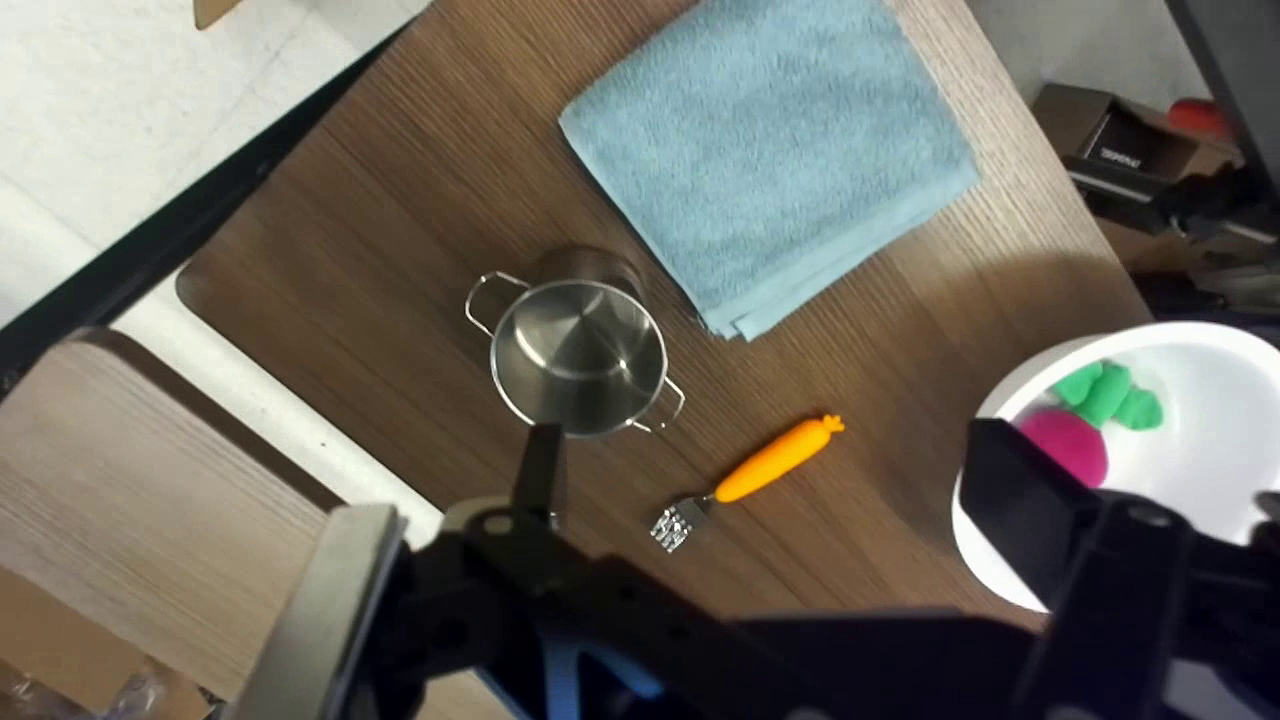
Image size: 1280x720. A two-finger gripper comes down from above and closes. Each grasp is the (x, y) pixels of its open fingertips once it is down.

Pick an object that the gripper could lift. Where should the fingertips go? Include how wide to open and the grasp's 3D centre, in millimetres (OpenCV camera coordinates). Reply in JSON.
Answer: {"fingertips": [[658, 494], [698, 535]], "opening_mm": 47, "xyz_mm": [25, 107, 515]}

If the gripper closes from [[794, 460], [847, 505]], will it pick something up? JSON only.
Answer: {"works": false, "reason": "misses"}

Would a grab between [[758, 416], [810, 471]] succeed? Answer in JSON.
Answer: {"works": true}

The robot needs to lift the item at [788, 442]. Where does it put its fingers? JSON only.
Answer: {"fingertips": [[743, 429], [797, 477]]}

